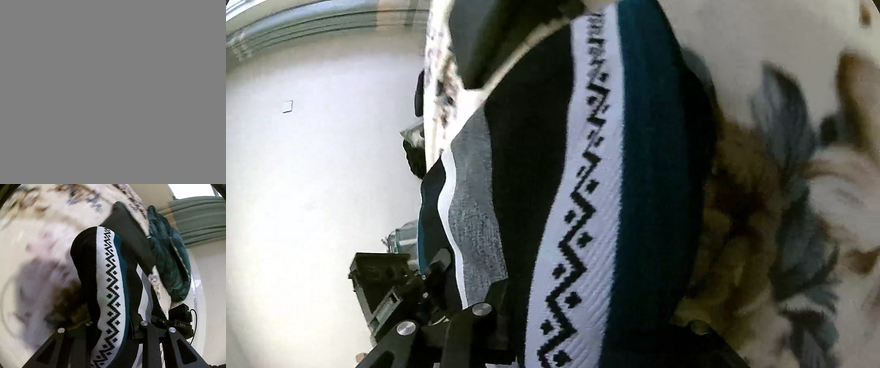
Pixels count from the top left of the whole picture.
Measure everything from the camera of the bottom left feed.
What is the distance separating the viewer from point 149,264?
1.248ft

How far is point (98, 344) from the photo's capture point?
0.189 ft

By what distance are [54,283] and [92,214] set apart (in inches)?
8.47

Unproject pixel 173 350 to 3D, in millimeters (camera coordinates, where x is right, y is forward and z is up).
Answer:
(42, 39, -51)

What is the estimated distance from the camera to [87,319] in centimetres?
15.8

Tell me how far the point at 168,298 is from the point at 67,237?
0.945 meters

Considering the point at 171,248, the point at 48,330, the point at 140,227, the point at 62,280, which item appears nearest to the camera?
the point at 48,330

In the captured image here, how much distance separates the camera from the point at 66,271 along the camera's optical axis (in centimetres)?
15.0

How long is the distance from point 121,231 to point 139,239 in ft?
0.431

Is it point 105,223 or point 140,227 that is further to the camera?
point 140,227

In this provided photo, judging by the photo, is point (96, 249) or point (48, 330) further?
point (48, 330)

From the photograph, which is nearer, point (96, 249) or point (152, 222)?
point (96, 249)

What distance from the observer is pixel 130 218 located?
35.3 centimetres

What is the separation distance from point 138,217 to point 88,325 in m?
0.655

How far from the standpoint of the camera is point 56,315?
0.119 metres

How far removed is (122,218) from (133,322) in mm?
332

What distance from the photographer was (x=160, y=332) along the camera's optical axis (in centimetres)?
6.4

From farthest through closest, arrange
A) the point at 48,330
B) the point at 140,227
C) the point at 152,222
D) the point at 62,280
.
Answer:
1. the point at 152,222
2. the point at 140,227
3. the point at 62,280
4. the point at 48,330

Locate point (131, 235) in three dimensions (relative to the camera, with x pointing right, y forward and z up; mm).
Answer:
(64, 308, 142)

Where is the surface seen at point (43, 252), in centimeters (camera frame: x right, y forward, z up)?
(-11.5, 12.1, 4.1)

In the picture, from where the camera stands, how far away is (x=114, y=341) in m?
0.056

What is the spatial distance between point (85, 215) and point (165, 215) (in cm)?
139.0

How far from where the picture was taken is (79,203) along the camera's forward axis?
19.1 cm
